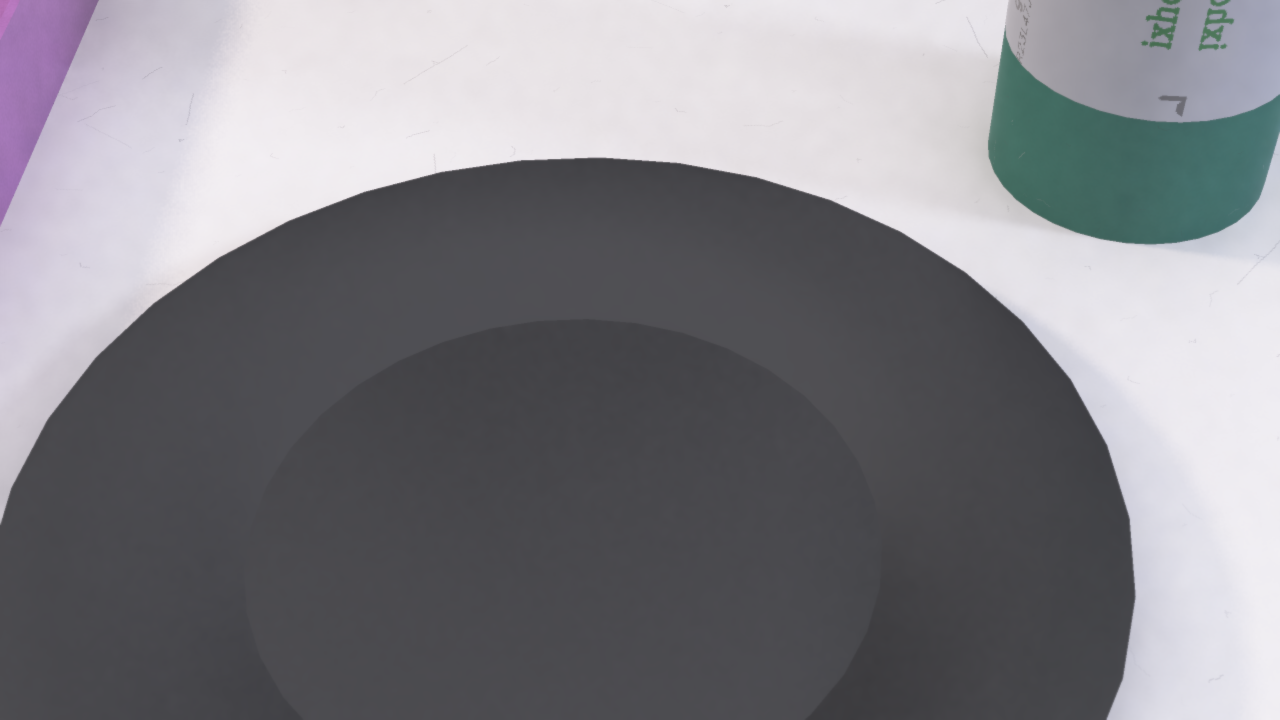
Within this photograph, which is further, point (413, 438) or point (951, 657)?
point (413, 438)

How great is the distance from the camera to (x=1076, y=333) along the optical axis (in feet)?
1.438

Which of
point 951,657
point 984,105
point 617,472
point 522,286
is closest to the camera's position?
point 951,657

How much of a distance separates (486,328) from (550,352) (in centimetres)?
1.9

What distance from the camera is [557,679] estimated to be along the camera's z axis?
362 mm

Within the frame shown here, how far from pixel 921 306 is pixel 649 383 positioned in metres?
0.069

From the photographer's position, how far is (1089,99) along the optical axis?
1.437ft

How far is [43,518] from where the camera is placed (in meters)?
0.383

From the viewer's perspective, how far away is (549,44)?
53.5 centimetres

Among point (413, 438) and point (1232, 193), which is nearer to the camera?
point (413, 438)

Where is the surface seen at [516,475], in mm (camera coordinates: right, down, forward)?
(-28, 27, 403)

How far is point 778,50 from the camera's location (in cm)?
53.0

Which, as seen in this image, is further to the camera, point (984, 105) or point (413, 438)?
point (984, 105)

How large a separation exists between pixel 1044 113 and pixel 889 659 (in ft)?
0.538

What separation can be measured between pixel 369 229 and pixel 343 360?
4.2cm

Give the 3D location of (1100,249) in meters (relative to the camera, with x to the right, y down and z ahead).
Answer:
(0.122, -0.029, 0.461)

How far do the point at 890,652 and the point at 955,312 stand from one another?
0.099 m

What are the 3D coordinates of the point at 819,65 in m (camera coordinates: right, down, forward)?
(0.054, -0.088, 0.524)

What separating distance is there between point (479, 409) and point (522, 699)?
84 mm

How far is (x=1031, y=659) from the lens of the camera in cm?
35.2

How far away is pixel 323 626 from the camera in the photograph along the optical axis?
14.67 inches

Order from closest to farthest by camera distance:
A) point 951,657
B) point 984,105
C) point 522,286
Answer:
point 951,657 < point 522,286 < point 984,105

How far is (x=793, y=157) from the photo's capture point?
1.614ft
